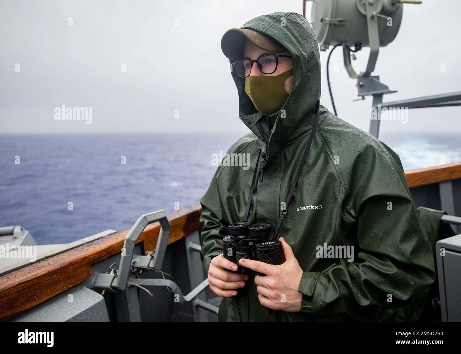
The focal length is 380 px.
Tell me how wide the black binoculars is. 133 mm.
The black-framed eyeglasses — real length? 132 mm.
